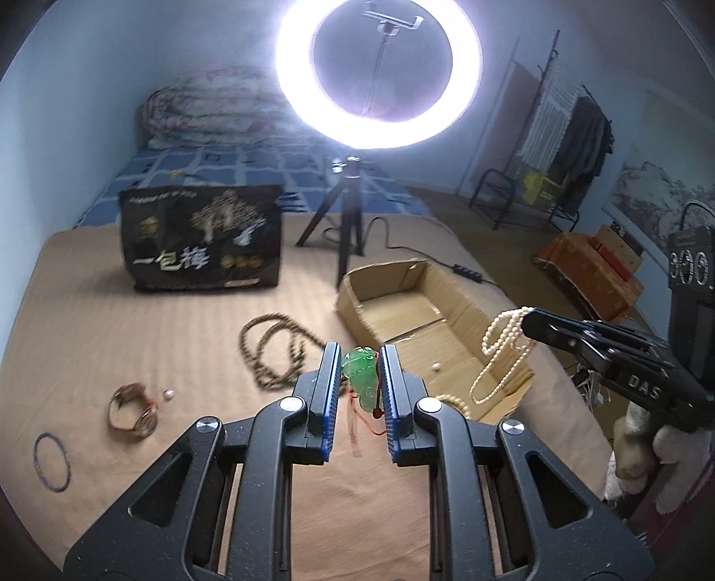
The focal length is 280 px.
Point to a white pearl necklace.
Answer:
(502, 352)

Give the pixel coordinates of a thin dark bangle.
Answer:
[51, 462]

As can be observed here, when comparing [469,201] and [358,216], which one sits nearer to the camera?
[358,216]

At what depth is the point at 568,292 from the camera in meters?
1.38

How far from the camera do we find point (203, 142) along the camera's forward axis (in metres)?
0.84

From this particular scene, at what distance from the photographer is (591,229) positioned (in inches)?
84.15

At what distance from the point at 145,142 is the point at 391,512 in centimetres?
126.7

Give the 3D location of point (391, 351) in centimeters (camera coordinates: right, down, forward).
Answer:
(1.4, 3.0, 11.5)

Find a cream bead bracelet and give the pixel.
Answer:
[453, 401]

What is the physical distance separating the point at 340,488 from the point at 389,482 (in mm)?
52

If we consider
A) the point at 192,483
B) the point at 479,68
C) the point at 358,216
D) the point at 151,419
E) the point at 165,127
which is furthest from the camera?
the point at 165,127

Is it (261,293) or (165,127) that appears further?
(165,127)

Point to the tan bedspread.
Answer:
[112,322]

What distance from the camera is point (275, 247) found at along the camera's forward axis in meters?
0.36

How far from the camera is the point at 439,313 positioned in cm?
43.8

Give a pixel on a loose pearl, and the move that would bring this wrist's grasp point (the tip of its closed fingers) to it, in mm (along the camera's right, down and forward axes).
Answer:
[167, 393], offset (-208, 86, 99)

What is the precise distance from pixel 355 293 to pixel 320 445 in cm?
33.2

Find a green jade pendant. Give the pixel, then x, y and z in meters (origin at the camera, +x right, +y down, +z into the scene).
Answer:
[360,374], at (0.001, 0.040, 0.115)

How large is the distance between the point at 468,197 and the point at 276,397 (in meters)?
2.39

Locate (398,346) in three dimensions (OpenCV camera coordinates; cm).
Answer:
(5.5, 8.8, 36.9)

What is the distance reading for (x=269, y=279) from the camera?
38.8 cm

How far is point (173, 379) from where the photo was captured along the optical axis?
0.25m

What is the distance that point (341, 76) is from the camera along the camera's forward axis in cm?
27.1
